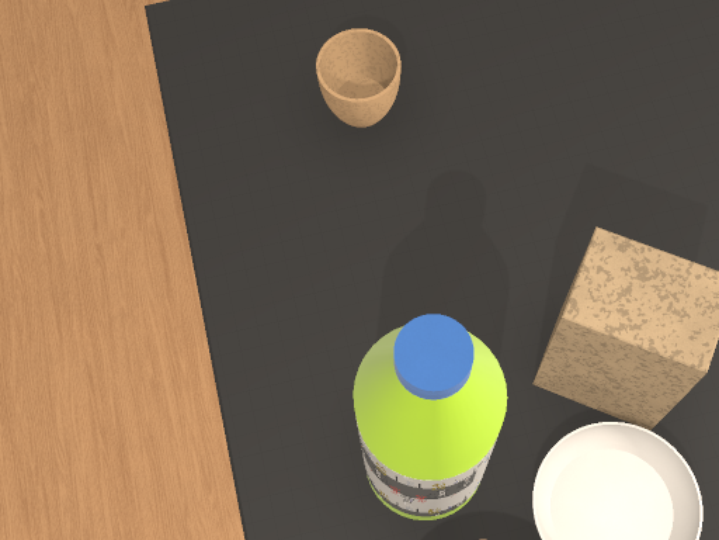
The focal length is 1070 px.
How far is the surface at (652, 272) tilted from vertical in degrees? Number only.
90
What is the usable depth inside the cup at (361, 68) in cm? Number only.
4.2
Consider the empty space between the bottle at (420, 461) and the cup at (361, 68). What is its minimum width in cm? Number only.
17.0
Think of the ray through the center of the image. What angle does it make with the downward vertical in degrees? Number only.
21
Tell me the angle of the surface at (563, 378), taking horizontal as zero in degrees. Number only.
90
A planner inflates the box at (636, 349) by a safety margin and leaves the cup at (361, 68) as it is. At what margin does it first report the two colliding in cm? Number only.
15.5
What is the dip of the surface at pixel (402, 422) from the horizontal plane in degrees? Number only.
65
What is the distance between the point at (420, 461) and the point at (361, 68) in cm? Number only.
30.9
